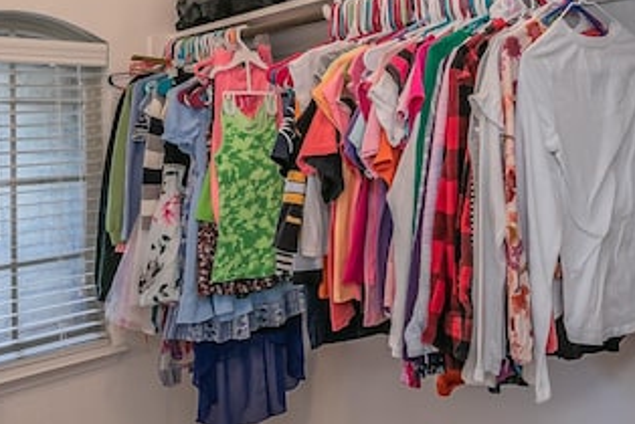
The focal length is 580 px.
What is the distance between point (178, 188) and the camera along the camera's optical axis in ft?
5.64

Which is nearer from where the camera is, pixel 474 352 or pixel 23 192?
pixel 474 352

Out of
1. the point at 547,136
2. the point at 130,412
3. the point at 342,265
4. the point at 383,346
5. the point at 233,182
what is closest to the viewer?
the point at 547,136

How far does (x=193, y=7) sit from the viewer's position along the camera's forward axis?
207 centimetres

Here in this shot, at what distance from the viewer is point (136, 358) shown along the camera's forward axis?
2.35 meters

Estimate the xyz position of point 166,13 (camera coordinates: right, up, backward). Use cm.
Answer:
(-61, 81, -227)

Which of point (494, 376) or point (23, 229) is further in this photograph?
point (23, 229)

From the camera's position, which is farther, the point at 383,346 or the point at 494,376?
the point at 383,346

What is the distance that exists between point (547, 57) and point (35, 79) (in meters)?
1.78

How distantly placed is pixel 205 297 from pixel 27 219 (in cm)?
88

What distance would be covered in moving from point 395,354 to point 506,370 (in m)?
0.19

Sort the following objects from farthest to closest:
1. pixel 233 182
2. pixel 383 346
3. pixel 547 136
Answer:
pixel 383 346 > pixel 233 182 > pixel 547 136

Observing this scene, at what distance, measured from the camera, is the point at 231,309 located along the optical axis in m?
1.63

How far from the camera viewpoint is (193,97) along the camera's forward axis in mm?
1643

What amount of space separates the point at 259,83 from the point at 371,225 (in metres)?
0.61

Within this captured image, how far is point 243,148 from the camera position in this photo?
1.52 meters

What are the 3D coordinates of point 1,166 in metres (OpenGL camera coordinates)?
(-1.08, 0.16, -1.99)

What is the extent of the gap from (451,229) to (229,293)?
78 centimetres

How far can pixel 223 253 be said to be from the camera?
1.51m

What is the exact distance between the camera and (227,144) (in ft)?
4.96

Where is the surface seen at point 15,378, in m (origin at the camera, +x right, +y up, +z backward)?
(-1.02, -0.55, -2.05)

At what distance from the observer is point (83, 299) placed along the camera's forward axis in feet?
7.28

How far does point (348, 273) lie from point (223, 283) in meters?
0.50
